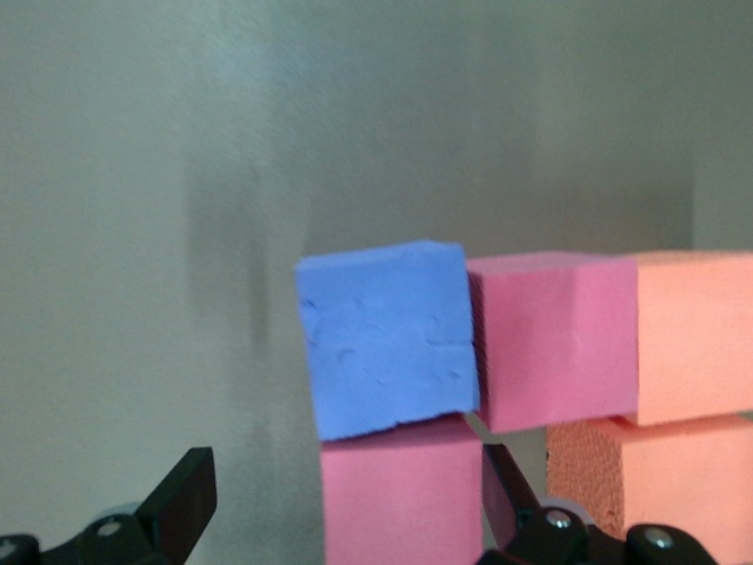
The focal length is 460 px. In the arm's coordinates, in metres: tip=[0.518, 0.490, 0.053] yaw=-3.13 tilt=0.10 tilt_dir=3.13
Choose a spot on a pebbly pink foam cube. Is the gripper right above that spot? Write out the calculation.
Pebbly pink foam cube: at (555, 314)
Where the gripper would land: (349, 450)
Error right in the picture ~ 0.073 m
Error up in the picture ~ 0.048 m
Picture right, in the arm's axes = (cos(yaw), sin(yaw)) = (cos(-3.13), sin(-3.13)) = (-1.000, -0.012)
Picture up, in the arm's axes = (-sin(yaw), cos(yaw)) = (0.012, -1.000)
Move = error right * picture right + error up * picture up = 0.073 * (-1.000, -0.012) + 0.048 * (0.012, -1.000) = (-0.072, -0.049) m
New position = tip + move = (0.518, 0.490) + (-0.072, -0.049) = (0.446, 0.441) m
Distance to move = sqrt((-0.072)**2 + (-0.049)**2) = 0.087 m
Lined up (within 0.02 m)? 0.087 >= 0.02, so no
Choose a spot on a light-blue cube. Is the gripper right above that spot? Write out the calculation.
Light-blue cube: at (385, 311)
Where the gripper would land: (349, 450)
Error right in the picture ~ 0.013 m
Error up in the picture ~ 0.051 m
Picture right, in the arm's axes = (cos(yaw), sin(yaw)) = (cos(-3.13), sin(-3.13)) = (-1.000, -0.012)
Picture up, in the arm's axes = (-sin(yaw), cos(yaw)) = (0.012, -1.000)
Move = error right * picture right + error up * picture up = 0.013 * (-1.000, -0.012) + 0.051 * (0.012, -1.000) = (-0.012, -0.051) m
New position = tip + move = (0.518, 0.490) + (-0.012, -0.051) = (0.506, 0.439) m
Distance to move = sqrt((-0.012)**2 + (-0.051)**2) = 0.052 m
Lined up (within 0.02 m)? 0.052 >= 0.02, so no
